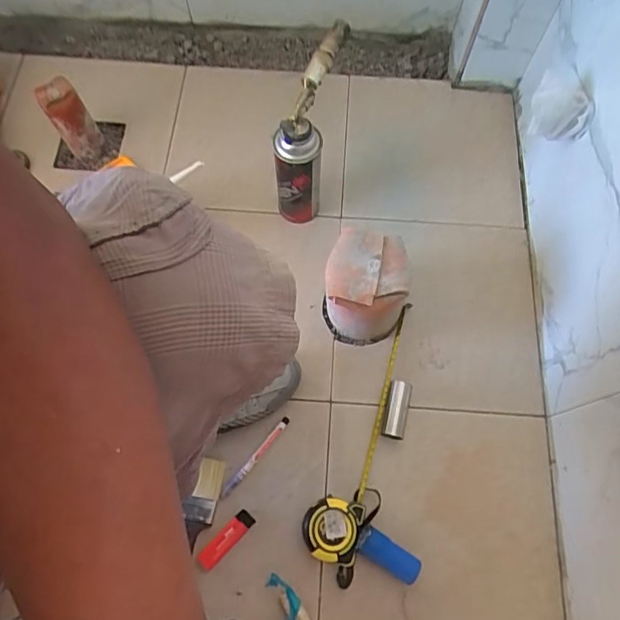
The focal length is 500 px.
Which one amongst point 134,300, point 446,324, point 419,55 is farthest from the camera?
point 419,55

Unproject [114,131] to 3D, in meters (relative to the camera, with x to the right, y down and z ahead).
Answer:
(-0.358, -0.328, 0.925)

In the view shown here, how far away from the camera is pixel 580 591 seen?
606mm

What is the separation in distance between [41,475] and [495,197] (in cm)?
78.7

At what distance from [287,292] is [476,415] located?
499 millimetres

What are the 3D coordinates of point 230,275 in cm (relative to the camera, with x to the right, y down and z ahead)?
(-4.3, -1.9, 27.3)

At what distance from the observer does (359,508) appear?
62.7 centimetres

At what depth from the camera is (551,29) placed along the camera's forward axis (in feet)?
2.50

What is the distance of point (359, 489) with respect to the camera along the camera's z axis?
660 millimetres

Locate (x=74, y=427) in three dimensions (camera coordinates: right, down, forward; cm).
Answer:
(-8.7, 4.3, 18.6)

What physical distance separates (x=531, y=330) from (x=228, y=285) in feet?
1.92

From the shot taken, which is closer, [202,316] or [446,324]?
[202,316]

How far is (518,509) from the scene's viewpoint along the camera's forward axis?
66.0 cm

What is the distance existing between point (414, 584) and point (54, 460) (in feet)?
1.89

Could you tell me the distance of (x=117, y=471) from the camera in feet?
0.62

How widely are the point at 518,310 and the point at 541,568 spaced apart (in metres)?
0.34

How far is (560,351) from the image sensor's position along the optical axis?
0.67m

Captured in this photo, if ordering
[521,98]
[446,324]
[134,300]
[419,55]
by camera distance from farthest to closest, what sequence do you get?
[419,55]
[521,98]
[446,324]
[134,300]

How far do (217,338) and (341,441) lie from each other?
1.506ft

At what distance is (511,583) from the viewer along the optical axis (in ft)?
2.07

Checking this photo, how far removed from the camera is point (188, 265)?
0.27 metres

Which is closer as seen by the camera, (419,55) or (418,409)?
(418,409)

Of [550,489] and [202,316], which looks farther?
[550,489]
